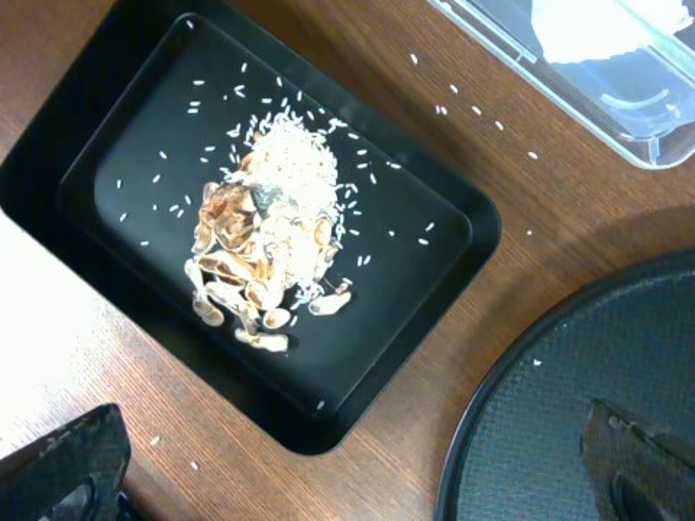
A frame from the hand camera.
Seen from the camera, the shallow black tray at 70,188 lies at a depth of 33.3cm.
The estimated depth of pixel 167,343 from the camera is 29.4cm.
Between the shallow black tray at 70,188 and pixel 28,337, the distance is 11.2cm.
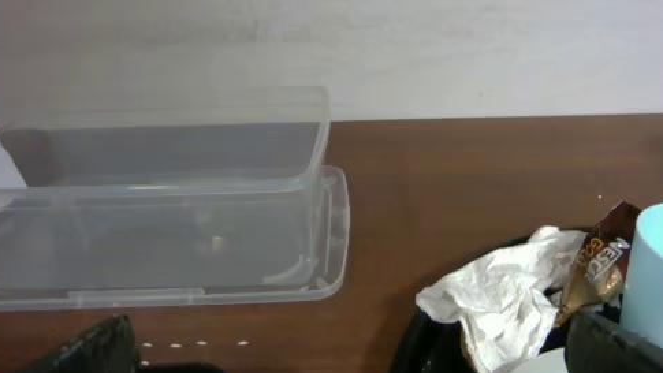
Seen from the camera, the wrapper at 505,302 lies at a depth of 26.5cm.
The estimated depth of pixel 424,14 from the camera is 54.4cm.
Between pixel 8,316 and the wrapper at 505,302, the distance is 35.8cm.
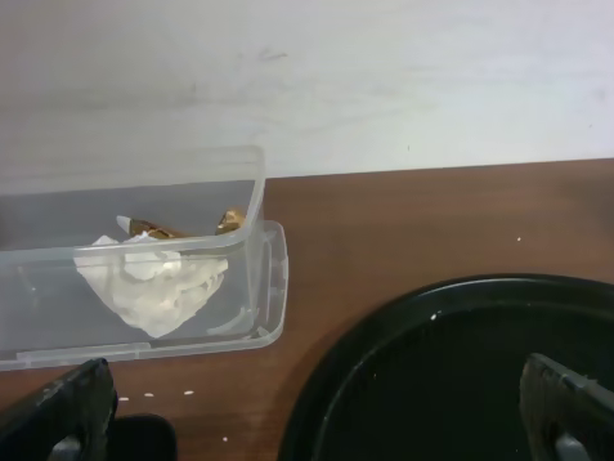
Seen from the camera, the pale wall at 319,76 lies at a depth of 55.6cm.
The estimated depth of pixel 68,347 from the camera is 33.9cm.
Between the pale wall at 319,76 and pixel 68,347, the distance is 42.4cm.
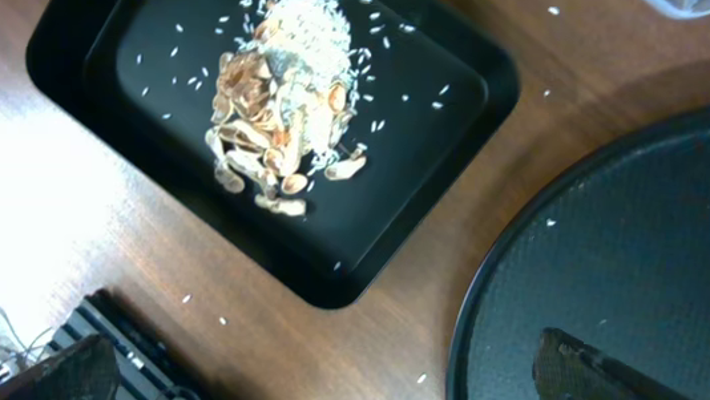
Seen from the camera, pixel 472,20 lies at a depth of 27.8cm.
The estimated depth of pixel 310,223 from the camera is 30.2cm.
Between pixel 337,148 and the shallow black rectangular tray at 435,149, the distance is 6.5cm.
